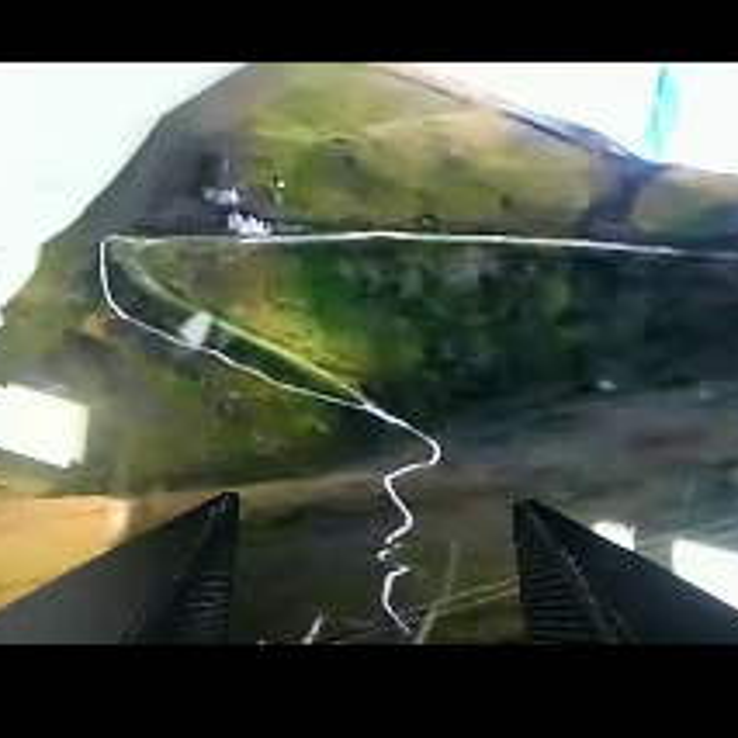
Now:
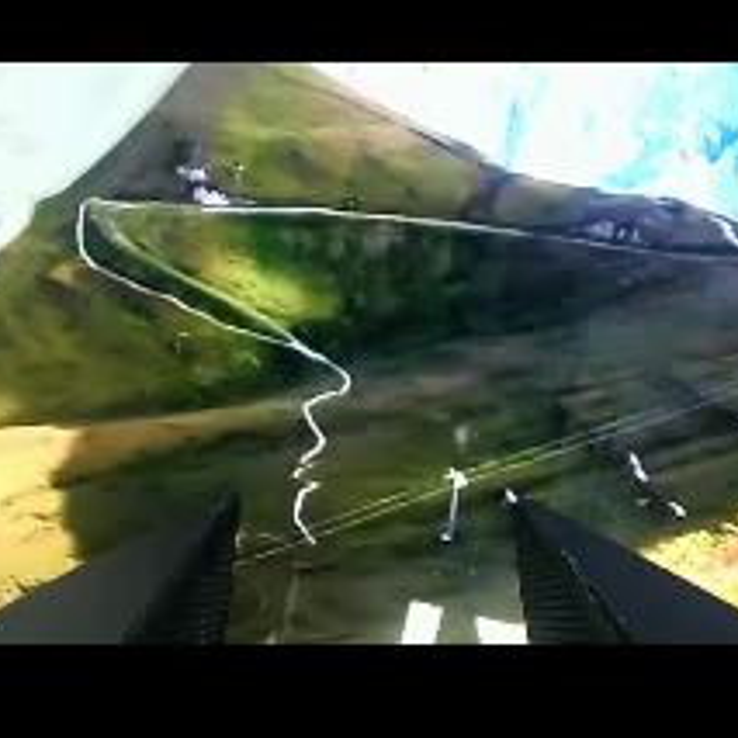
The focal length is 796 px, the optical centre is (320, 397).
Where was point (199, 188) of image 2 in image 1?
[233, 215]
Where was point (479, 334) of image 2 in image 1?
[613, 390]
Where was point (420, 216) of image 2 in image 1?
[524, 235]
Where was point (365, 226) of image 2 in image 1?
[448, 253]
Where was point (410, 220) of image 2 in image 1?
[509, 240]
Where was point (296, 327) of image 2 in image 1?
[367, 385]
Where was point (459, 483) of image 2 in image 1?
hidden
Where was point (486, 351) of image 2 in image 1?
[623, 413]
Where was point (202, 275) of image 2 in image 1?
[248, 323]
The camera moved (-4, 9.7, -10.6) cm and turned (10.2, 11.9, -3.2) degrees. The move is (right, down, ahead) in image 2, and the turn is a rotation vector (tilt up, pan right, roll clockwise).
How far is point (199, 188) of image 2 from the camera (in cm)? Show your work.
Match in image 1: (233, 215)
Lens distortion: small
Without the rotation = (233, 215) rotated by (-10.2, -11.9, 3.2) degrees = (70, 346)
Parallax in y = 346 − 188 = 158 px
Pixels from centre = 346 − 397 = -51 px
Depth = (focal length × move down − pixels from centre × move ahead) ÷ parallax = (796 × 9.7 − (-51) × (-10.6)) ÷ 158 = (7721.2 − 540.6) ÷ 158 = 7180.6 ÷ 158 = 45.4 cm
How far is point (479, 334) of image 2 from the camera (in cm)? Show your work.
Match in image 1: (613, 390)
Lens distortion: small
Without the rotation = (613, 390) rotated by (-10.2, -11.9, 3.2) degrees = (435, 541)
Parallax in y = 541 − 334 = 207 px
Pixels from centre = 541 − 397 = 144 px
Depth = (focal length × move down − pixels from centre × move ahead) ÷ parallax = (796 × 9.7 − 144 × (-10.6)) ÷ 207 = (7721.2 − (-1526.4)) ÷ 207 = 9247.6 ÷ 207 = 44.7 cm
